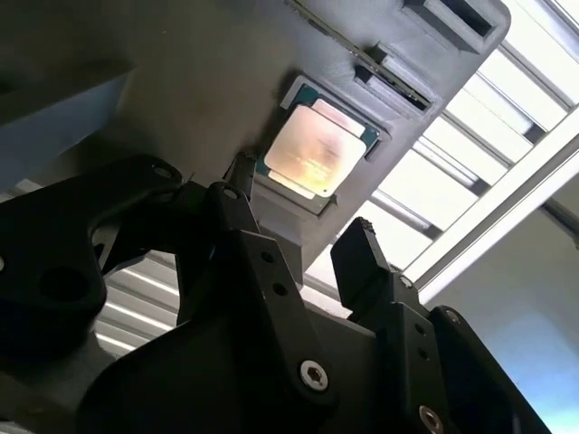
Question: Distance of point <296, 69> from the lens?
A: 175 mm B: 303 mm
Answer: A

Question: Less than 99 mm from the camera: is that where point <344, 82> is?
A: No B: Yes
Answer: A

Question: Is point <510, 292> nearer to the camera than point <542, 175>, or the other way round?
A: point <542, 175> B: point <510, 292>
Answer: A

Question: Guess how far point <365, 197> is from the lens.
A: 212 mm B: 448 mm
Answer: A

